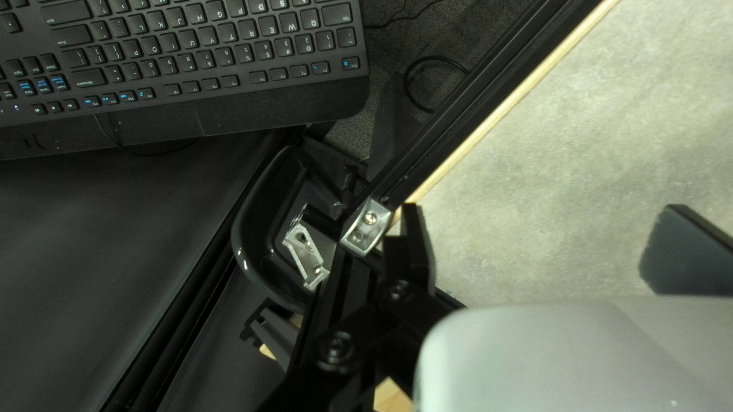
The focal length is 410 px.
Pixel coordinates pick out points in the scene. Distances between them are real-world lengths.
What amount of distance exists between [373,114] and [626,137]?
95.7cm

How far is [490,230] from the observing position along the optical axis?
0.264 m

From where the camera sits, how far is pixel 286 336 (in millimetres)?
245

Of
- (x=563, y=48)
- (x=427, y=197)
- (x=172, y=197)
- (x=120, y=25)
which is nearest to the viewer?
(x=563, y=48)

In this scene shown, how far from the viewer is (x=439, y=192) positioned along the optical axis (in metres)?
0.252

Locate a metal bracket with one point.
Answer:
[366, 226]

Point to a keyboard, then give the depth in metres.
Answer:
(199, 58), 0.378 metres

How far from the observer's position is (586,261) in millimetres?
271

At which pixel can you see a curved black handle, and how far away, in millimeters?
(246,236), 274 millimeters

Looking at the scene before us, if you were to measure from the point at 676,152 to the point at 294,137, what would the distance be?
98.4 centimetres

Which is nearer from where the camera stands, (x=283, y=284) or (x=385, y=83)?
(x=283, y=284)

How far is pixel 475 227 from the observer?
0.264m

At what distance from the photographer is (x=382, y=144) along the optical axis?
75.5cm

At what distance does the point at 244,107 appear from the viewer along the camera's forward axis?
1.354ft

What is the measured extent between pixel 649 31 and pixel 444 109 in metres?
0.102

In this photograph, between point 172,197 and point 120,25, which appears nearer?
point 120,25

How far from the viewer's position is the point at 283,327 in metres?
0.260

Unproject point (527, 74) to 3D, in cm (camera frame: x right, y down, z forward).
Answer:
(8.4, -6.9, 21.2)

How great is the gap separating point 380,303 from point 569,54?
17.2 centimetres

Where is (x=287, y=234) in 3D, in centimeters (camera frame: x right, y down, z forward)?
(-4.9, 1.7, 25.3)
